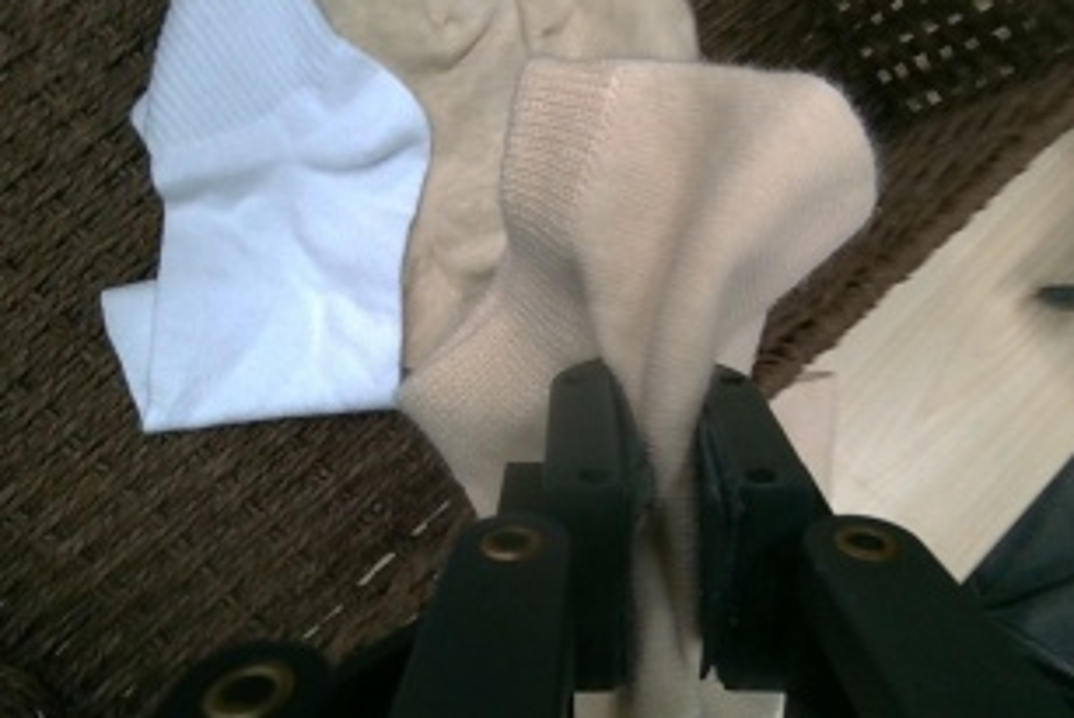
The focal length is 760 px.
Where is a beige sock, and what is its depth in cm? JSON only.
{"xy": [603, 1], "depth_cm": 26.0}
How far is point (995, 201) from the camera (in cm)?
34.0
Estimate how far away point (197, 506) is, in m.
0.26
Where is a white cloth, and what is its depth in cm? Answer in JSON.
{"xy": [281, 127], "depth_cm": 24.4}
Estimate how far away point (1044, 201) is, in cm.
34.6
